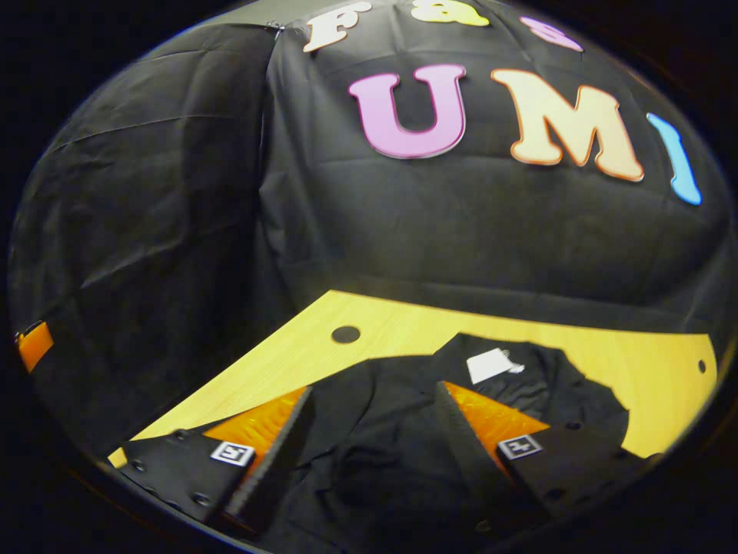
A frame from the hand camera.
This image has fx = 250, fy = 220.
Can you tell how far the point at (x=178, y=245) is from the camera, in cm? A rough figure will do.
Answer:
50 cm.
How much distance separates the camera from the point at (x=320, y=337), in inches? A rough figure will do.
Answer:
18 in.
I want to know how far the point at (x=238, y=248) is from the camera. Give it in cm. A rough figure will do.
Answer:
67 cm.
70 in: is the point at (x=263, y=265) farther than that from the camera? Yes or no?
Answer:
No.
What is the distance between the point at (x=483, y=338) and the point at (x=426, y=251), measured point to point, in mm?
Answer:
327 mm.
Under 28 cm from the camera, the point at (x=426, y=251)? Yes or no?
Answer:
No.
